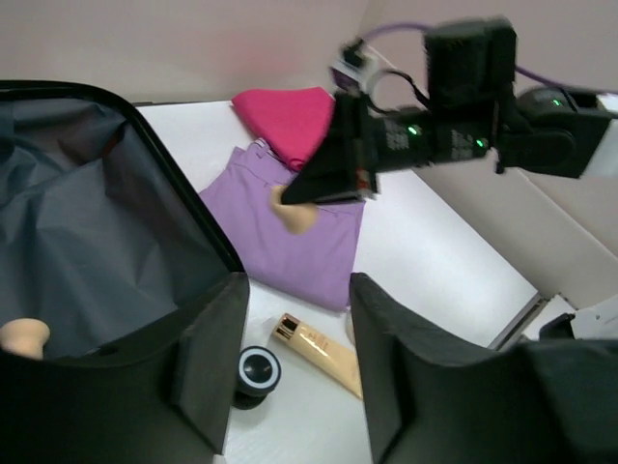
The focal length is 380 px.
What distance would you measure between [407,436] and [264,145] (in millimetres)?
683

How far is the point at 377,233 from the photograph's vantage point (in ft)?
2.315

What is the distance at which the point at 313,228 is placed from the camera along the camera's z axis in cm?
62.6

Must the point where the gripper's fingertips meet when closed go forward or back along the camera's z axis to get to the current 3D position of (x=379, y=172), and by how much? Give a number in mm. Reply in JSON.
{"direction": "forward", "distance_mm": 216}

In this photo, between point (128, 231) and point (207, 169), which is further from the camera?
point (207, 169)

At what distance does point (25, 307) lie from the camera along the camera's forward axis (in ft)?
1.300

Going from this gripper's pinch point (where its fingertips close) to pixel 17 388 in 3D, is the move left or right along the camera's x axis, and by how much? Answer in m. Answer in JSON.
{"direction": "left", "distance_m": 0.025}

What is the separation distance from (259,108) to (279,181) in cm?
20.4

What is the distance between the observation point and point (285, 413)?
43.6cm

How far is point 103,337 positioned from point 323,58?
0.809 metres

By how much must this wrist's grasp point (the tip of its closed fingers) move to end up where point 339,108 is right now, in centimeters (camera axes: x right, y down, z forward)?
(3.2, -13.8, 20.7)

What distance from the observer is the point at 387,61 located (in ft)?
3.065

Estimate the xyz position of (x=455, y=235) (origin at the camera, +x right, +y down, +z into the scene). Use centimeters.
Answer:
(30.3, -0.4, 79.6)

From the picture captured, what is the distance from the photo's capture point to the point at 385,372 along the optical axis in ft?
0.261

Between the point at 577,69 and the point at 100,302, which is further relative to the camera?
the point at 577,69

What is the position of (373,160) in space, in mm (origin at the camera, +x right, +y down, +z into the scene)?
(56, -69, 343)

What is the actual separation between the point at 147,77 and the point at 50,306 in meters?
0.467

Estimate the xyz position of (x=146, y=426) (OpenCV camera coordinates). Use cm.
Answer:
(-2.8, 3.2, 6.4)

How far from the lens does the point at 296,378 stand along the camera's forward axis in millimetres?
467

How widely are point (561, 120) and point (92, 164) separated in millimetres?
551

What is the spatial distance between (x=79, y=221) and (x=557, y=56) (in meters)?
0.826

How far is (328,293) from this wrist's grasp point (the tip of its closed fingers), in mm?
409

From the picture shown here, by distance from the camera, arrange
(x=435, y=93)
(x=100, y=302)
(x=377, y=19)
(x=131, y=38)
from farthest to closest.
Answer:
1. (x=377, y=19)
2. (x=131, y=38)
3. (x=100, y=302)
4. (x=435, y=93)

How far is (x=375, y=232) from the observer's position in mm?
705

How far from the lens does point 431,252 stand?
2.387ft

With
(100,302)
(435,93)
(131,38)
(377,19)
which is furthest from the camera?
(377,19)

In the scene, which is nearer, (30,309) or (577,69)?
(30,309)
